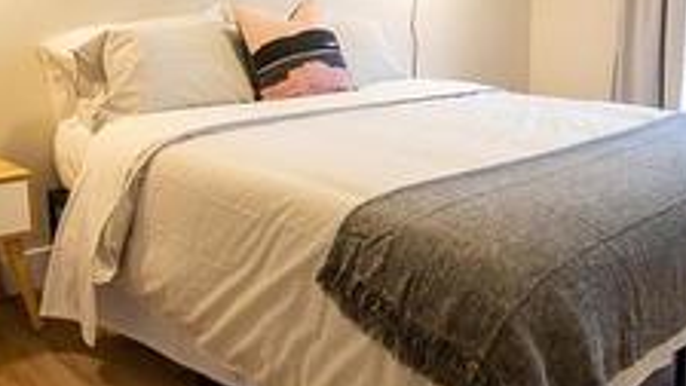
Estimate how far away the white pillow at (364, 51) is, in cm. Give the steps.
Edge pixels: (357, 17), (382, 82)
Actual span ≈ 29.6 cm
Span in the image = sqrt((382 - 357)^2 + (82 - 17)^2) = 70 px
Focal length ≈ 760 px
Depth = focal length * actual span / span in the image = 760 * 29.6 / 70 = 321.4 cm
